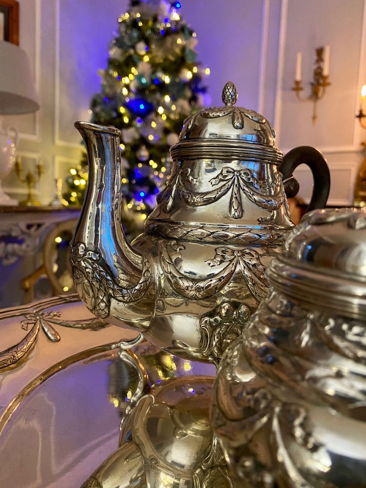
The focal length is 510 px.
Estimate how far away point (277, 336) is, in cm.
22.7
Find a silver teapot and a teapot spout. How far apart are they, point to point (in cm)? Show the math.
Silver teapot: at (191, 230), depth ≈ 34.0 cm
Teapot spout: at (107, 242), depth ≈ 33.5 cm
Difference in the image plane ≈ 5.5 cm
Depth difference = 34.0 - 33.5 = 0.5 cm
Distance = √(difference in the image plane² + depth difference²) = √(5.5² + 0.5²) = 5.5 cm
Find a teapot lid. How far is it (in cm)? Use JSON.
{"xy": [227, 133], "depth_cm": 35.7}
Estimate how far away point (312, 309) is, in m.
0.220
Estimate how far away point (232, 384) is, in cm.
23.6
